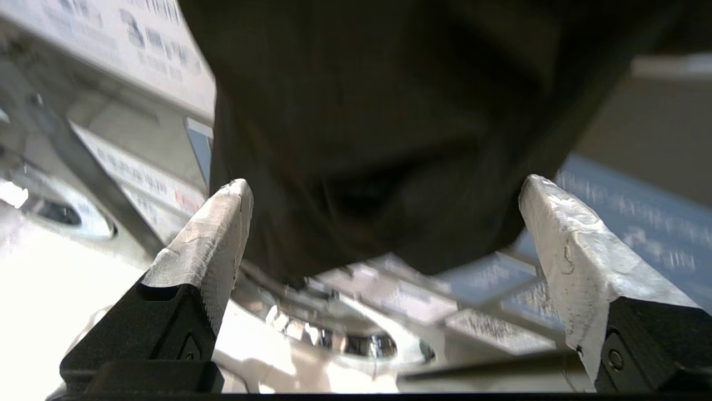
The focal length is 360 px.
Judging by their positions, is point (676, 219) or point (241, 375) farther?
point (241, 375)

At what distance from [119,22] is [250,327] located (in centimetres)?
118.4

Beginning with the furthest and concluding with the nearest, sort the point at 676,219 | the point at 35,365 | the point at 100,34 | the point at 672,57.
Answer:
1. the point at 35,365
2. the point at 100,34
3. the point at 676,219
4. the point at 672,57

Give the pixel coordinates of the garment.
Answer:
(389, 128)

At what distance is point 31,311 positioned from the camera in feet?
3.764

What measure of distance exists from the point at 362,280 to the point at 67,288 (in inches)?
49.82

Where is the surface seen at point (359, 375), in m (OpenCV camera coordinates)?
(0.010, 0.581, 1.208)

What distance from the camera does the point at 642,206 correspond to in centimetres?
15.8

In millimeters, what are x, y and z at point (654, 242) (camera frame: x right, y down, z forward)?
(146, 20, 175)

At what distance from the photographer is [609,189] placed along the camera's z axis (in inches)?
6.20

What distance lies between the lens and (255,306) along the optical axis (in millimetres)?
871

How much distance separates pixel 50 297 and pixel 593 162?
60.27 inches

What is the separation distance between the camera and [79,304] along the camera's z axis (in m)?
1.173

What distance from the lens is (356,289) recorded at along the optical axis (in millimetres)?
429

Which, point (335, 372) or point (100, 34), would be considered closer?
point (100, 34)

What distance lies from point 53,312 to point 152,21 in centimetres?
138.3

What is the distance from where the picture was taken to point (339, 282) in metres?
0.431

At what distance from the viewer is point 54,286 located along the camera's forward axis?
3.891 feet
